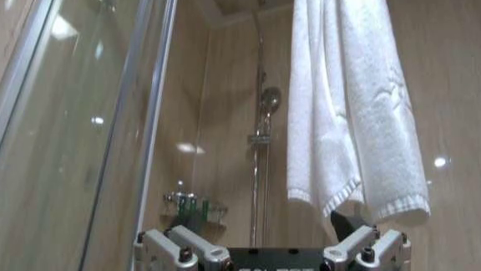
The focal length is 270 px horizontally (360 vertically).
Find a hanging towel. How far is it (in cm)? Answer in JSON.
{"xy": [350, 83], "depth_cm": 52.9}
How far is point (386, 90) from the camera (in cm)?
48.1
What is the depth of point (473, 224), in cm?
93.7
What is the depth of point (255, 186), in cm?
120.0
